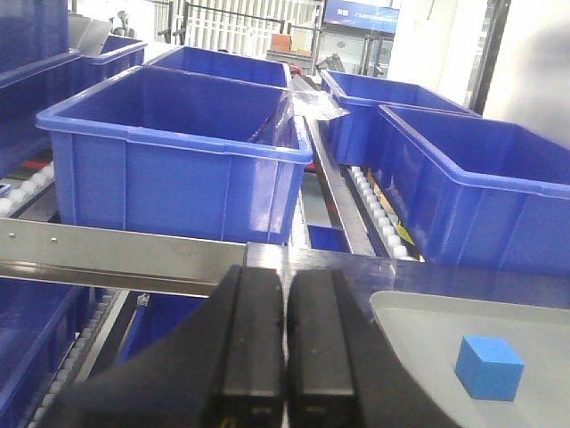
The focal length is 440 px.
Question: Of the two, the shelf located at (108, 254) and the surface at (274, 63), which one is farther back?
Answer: surface at (274, 63)

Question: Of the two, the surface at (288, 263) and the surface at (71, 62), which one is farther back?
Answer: surface at (71, 62)

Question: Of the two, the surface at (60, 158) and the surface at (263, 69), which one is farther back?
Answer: surface at (263, 69)

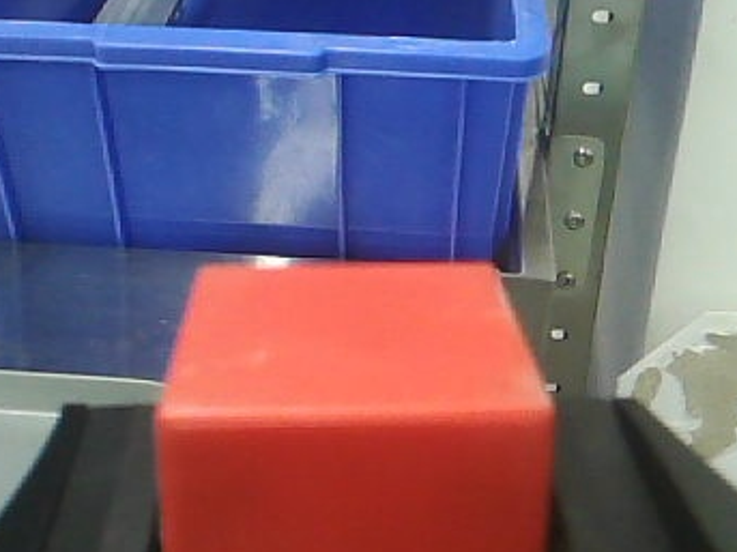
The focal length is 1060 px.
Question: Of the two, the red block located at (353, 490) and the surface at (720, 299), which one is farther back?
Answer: surface at (720, 299)

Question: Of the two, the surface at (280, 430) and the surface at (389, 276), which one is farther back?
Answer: surface at (389, 276)

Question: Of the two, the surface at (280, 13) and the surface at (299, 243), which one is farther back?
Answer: surface at (280, 13)

